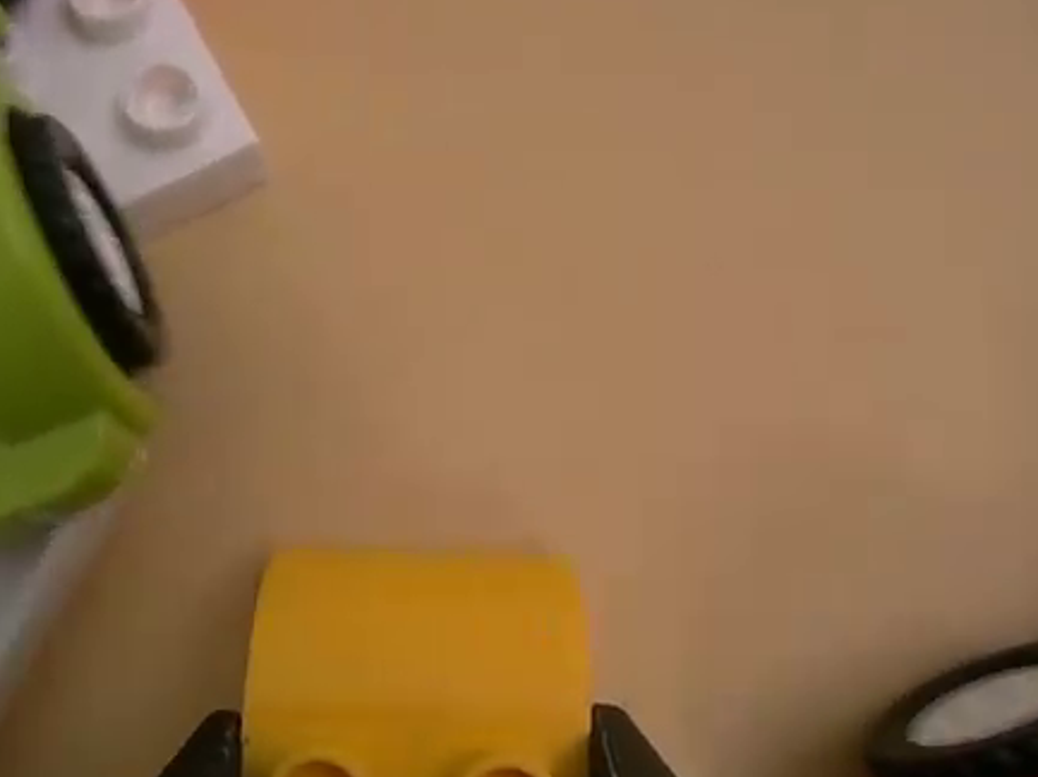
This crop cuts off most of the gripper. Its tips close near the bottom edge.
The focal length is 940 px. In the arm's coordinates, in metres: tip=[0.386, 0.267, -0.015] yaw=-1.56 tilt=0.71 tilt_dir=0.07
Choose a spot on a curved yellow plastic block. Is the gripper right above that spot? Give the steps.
Curved yellow plastic block: pixel (413, 718)
Spot straight below the gripper: (394, 768)
Error right in the picture ≈ 0.002 m
Error up in the picture ≈ 0.005 m
Picture right, in the arm's axes = (cos(yaw), sin(yaw)) = (cos(-1.56), sin(-1.56)) = (0.011, -1.000)
Picture up, in the arm's axes = (-sin(yaw), cos(yaw)) = (1.000, 0.011)
Move = error right × picture right + error up × picture up = 0.002 × (0.011, -1.000) + 0.005 × (1.000, 0.011) = (0.005, -0.002) m
Target = tip + move = (0.386, 0.267) + (0.005, -0.002) = (0.391, 0.265) m
Length of the move = √(0.005² + (-0.002)²) = 0.005 m
Lined up (within 0.02 m)? 0.005 < 0.02, so yes
